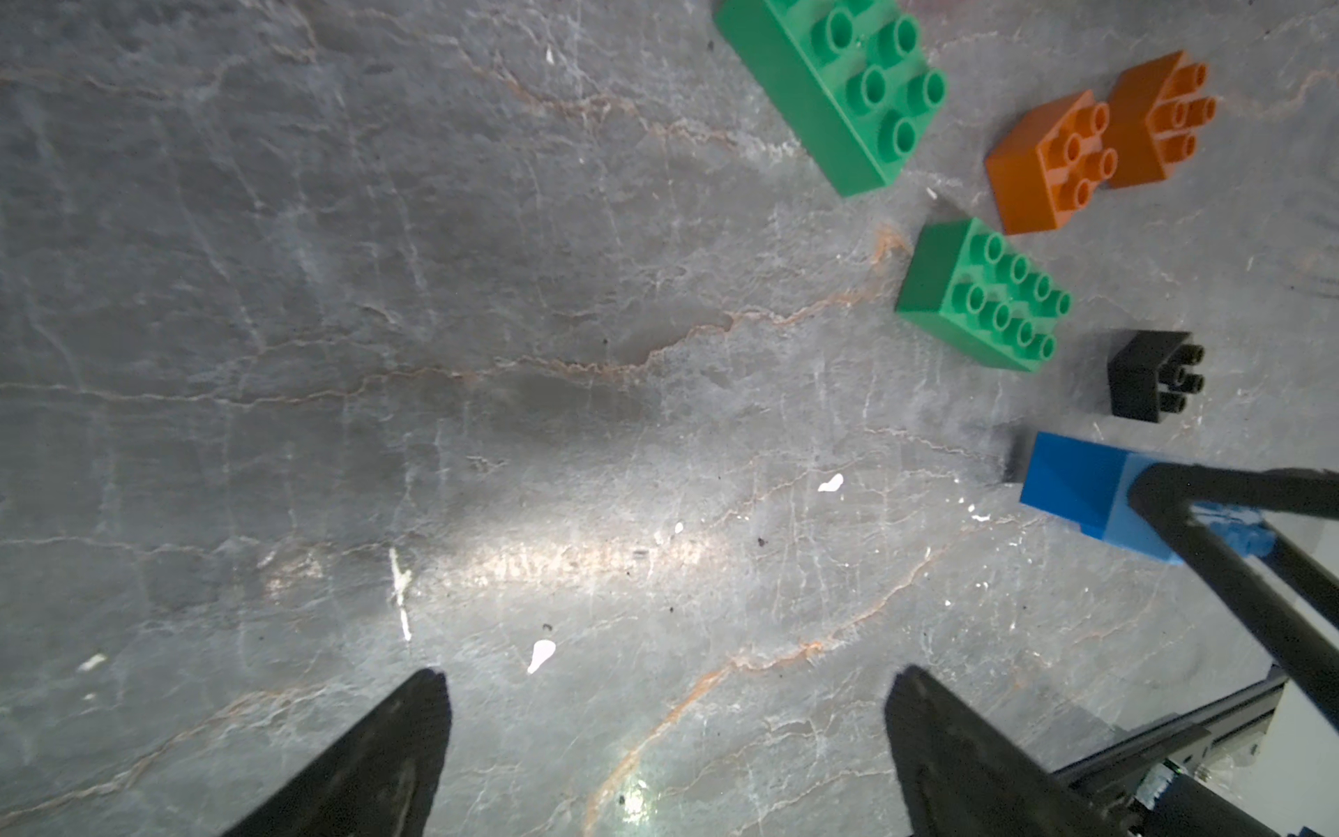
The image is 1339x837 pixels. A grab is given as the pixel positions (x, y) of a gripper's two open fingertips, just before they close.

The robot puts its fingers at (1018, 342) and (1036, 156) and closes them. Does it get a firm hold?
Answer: No

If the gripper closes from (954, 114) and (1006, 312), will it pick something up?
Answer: No

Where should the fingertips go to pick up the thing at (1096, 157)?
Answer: [[1027, 266], [1042, 62]]

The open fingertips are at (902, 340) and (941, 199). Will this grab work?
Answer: Yes

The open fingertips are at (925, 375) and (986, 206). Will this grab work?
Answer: Yes

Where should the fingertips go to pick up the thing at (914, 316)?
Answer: [[946, 375], [999, 229]]

